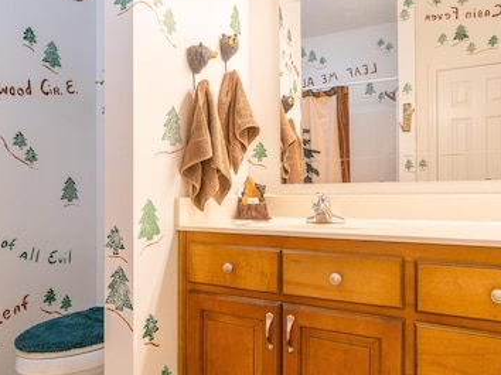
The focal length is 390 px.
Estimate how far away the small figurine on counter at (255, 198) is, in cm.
168.8
